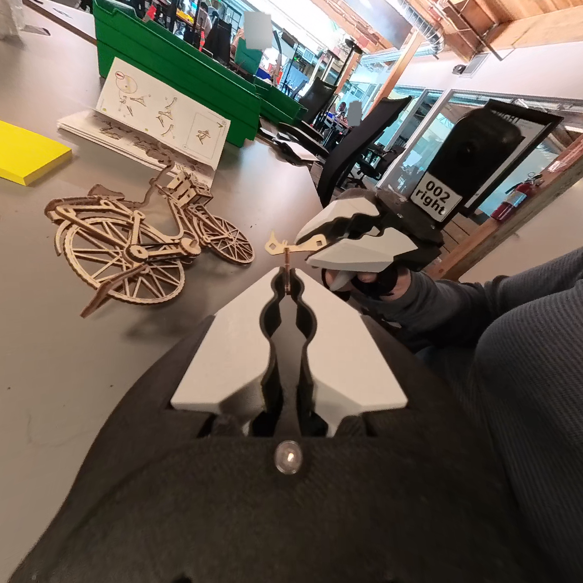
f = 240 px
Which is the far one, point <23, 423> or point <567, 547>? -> Point <567, 547>, by depth.
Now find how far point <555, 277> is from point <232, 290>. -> I'd say 340 mm.
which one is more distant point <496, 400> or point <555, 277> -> Looks like point <555, 277>.
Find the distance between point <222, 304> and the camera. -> 205 mm from the camera.
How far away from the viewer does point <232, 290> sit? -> 222 mm from the camera.
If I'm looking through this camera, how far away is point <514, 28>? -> Depth: 4178 mm.
